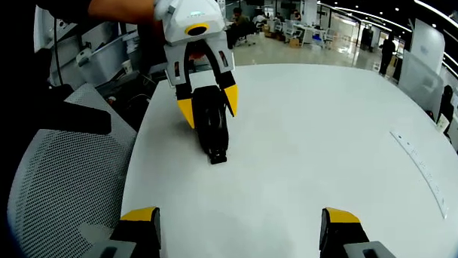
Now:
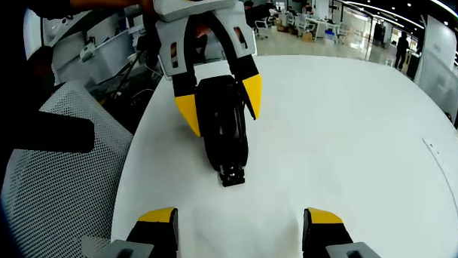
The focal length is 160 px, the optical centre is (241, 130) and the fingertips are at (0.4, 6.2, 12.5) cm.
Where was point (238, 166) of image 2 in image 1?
[221, 149]
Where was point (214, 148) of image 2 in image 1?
[204, 136]
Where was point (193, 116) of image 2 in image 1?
[190, 114]
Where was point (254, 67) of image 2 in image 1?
[233, 79]
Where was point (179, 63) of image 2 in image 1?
[180, 76]
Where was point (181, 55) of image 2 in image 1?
[182, 70]
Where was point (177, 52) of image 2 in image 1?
[179, 68]
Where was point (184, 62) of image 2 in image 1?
[184, 76]
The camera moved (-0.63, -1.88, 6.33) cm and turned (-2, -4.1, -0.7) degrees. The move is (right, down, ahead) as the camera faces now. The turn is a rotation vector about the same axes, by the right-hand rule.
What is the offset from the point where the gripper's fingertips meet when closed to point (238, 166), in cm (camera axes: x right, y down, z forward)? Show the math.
Match in image 1: (221, 149)
Lens distortion: small
With the camera's turn undone = (221, 149) rotated by (2, 4.1, 0.7) degrees = (232, 143)
Parallax in y = 143 - 166 = -23 px
Pixels from centre = 143 - 130 = 13 px
Depth = (focal length * move down - pixels from centre * move ahead) / parallax = (160 * (-1.88) - 13 * 6.33) / (-23) = (-300.8 - 82.29) / (-23) = -383.09 / (-23) = 16.7 cm
Right of the camera = (x - centre x) * depth / focal length = (238 - 241) * 16.7 / 160 = -0.3 cm
Down from the camera = (y - centre y) * depth / focal length = (166 - 130) * 16.7 / 160 = 3.8 cm
Offset = (right, down, depth) - fingertips = (-0.3, 3.8, 16.7) - (0.4, 6.2, 12.5) = (-0.7, -2.4, 4.2) cm
Between the fingers? no
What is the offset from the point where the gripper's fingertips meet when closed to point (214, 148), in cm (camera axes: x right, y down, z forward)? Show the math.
Match in image 1: (204, 136)
Lens distortion: small
With the camera's turn undone = (204, 136) rotated by (2, 4.1, 0.7) degrees = (216, 130)
Parallax in y = 130 - 148 = -18 px
Pixels from centre = 130 - 130 = 0 px
Depth = (focal length * move down - pixels from centre * move ahead) / parallax = (160 * (-1.88) - 0 * 6.33) / (-18) = (-300.8 - 0) / (-18) = -300.8 / (-18) = 16.7 cm
Right of the camera = (x - centre x) * depth / focal length = (214 - 241) * 16.7 / 160 = -2.8 cm
Down from the camera = (y - centre y) * depth / focal length = (148 - 130) * 16.7 / 160 = 1.9 cm
Offset = (right, down, depth) - fingertips = (-2.8, 1.9, 16.7) - (0.4, 6.2, 12.5) = (-3.2, -4.3, 4.2) cm
Between the fingers? no
